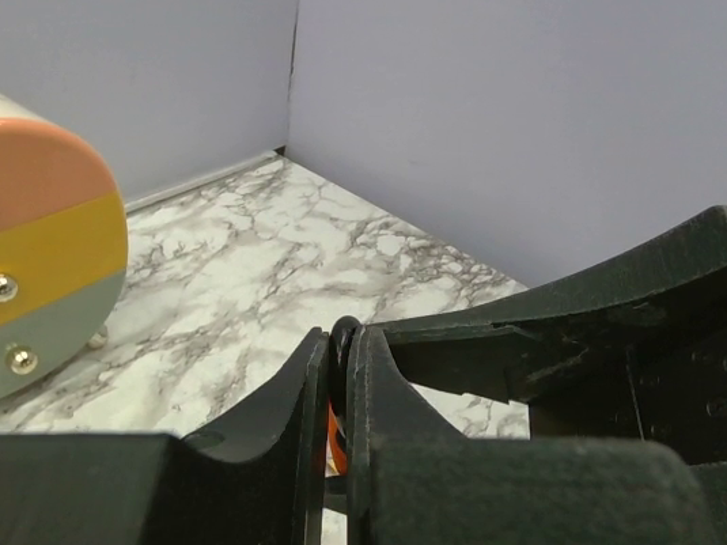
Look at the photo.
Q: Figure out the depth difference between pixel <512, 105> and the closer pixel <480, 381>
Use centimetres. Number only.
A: 51.4
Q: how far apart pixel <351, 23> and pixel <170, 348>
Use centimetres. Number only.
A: 54.1
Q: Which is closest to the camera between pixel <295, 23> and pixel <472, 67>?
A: pixel <472, 67>
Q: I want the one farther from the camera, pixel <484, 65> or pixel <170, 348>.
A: pixel <484, 65>
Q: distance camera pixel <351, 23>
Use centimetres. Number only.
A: 79.1
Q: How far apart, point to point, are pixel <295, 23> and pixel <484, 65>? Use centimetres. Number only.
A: 32.9
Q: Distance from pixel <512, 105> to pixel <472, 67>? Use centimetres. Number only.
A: 7.6
